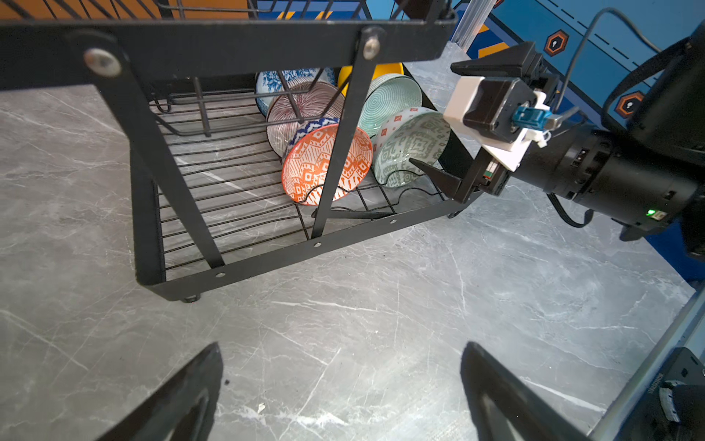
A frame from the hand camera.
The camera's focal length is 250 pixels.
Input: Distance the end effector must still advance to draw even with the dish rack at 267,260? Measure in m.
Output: about 0.155 metres
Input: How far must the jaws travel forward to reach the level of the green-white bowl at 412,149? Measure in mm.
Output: about 300 millimetres
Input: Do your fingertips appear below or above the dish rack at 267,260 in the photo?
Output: below
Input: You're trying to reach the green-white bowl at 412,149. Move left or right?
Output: right
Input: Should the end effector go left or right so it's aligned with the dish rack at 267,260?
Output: left
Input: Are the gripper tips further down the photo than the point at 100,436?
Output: no
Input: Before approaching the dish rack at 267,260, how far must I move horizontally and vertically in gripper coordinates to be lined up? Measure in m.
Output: left by 0.078 metres / down by 0.070 metres
